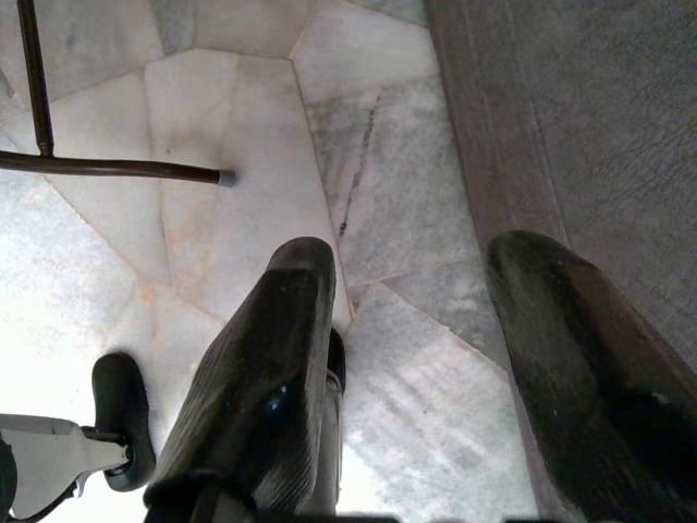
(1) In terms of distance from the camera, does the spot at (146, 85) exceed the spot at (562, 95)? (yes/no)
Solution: Yes.
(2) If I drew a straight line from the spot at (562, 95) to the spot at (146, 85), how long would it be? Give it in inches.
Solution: 24.8 in.
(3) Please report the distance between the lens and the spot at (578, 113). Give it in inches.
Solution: 12.4 in.
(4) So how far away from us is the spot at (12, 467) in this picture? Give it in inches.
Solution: 14.1 in.
